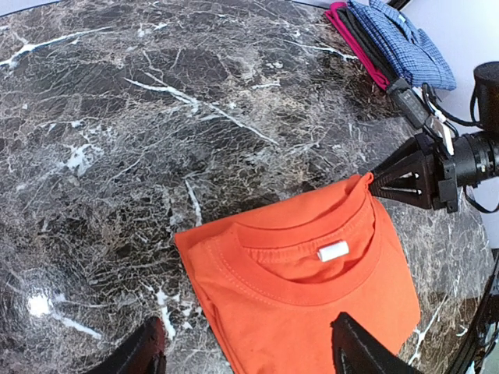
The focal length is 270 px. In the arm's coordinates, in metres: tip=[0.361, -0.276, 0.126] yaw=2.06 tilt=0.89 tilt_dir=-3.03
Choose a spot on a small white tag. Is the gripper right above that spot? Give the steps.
Small white tag: at (337, 249)
Where the gripper would land: (188, 310)
Offset right in the image ≈ 0.119 m
Offset up in the image ≈ 0.047 m
Image right, in the arm's axes = (cos(yaw), sin(yaw)) = (cos(2.06), sin(2.06)) = (-0.470, 0.883)
Image up, in the arm's axes = (-sin(yaw), cos(yaw)) = (-0.883, -0.470)
Move = offset right × image right + offset up × image up = 0.119 × (-0.470, 0.883) + 0.047 × (-0.883, -0.470) = (-0.097, 0.083) m
Target = tip + move = (0.361, -0.276) + (-0.097, 0.083) = (0.264, -0.193) m
Length of the move = √((-0.097)² + 0.083²) = 0.128 m
Lined up (within 0.02 m)? 0.128 ≥ 0.02, so no
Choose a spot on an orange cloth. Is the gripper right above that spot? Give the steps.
Orange cloth: at (270, 300)
Where the gripper would land: (188, 310)
Offset right in the image ≈ 0.057 m
Offset up in the image ≈ 0.008 m
Image right, in the arm's axes = (cos(yaw), sin(yaw)) = (cos(2.06), sin(2.06)) = (-0.470, 0.883)
Image up, in the arm's axes = (-sin(yaw), cos(yaw)) = (-0.883, -0.470)
Move = offset right × image right + offset up × image up = 0.057 × (-0.470, 0.883) + 0.008 × (-0.883, -0.470) = (-0.034, 0.047) m
Target = tip + move = (0.361, -0.276) + (-0.034, 0.047) = (0.327, -0.229) m
Length of the move = √((-0.034)² + 0.047²) = 0.058 m
Lined up (within 0.02 m)? 0.058 ≥ 0.02, so no
